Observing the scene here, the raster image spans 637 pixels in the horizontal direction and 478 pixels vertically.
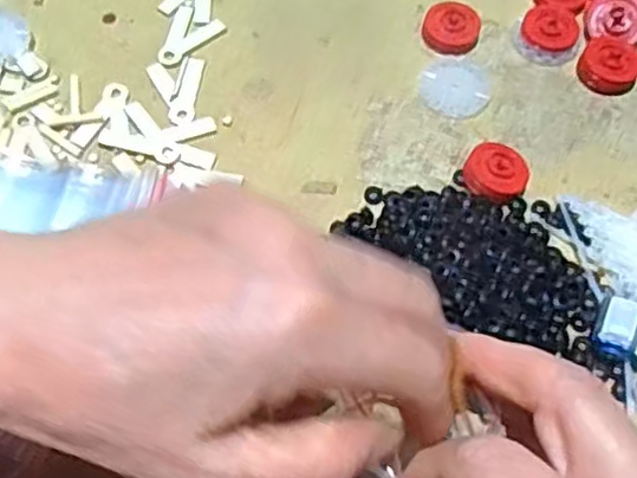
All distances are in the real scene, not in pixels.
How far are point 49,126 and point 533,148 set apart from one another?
267 mm

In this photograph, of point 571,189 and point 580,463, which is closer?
point 580,463

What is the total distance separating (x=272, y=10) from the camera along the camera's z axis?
46.0 centimetres

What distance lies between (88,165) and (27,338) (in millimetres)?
232

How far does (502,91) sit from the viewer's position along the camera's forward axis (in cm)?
44.2

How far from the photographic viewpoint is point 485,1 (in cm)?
47.3

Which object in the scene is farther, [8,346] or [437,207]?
[437,207]

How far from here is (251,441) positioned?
19.1cm

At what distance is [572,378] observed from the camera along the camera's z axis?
214mm

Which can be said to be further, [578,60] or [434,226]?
[578,60]

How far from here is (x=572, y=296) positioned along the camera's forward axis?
37.9 centimetres

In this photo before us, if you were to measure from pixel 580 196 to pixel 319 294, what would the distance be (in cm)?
26.6

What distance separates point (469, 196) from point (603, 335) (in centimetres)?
9.5

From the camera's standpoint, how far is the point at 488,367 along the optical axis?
231mm

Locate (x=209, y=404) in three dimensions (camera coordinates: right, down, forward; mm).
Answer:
(-26, 40, 181)

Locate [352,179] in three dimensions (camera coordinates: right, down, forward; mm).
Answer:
(18, -32, 409)

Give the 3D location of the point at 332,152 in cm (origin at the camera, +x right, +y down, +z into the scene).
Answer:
(0.7, -4.8, 41.7)

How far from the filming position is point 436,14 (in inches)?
17.76

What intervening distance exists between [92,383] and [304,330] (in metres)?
0.053

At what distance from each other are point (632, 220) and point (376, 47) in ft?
0.559

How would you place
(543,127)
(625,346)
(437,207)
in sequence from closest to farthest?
1. (625,346)
2. (437,207)
3. (543,127)

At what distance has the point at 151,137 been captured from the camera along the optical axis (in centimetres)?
40.7

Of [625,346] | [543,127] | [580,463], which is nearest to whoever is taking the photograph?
[580,463]
